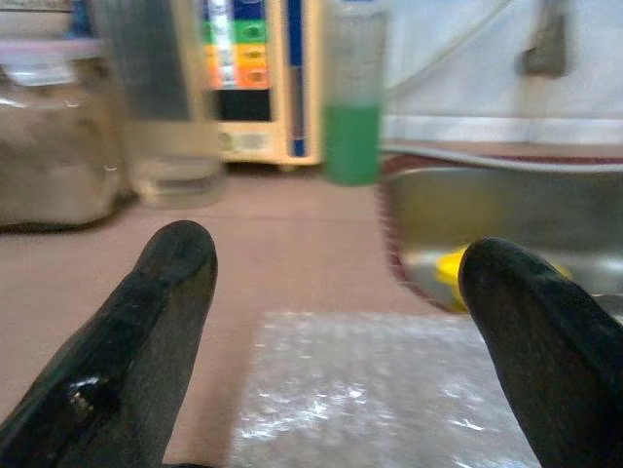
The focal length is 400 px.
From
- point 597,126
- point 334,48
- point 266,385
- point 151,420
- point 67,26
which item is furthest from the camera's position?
point 597,126

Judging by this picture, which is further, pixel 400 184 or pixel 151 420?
pixel 400 184

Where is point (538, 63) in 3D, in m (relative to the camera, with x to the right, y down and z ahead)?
(0.284, -0.217, 0.485)

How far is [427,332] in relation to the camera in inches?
7.85

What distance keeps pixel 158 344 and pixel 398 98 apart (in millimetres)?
555

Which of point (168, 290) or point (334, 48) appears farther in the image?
point (334, 48)

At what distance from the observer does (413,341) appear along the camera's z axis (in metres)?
0.19

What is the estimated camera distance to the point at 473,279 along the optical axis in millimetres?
98

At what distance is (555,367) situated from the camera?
6.7 cm

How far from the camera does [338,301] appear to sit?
0.25 m

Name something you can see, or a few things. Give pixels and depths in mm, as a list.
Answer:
- wrap (370, 389): 170 mm

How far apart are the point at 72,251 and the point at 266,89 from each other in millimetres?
227

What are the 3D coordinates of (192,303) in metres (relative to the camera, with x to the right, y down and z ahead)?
(-0.025, 0.014, 0.081)

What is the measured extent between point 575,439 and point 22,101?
353mm

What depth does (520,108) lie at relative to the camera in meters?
0.55

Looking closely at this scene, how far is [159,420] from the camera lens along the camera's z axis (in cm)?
6.9

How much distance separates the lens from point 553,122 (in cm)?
55.6

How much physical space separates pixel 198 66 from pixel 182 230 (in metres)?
0.30
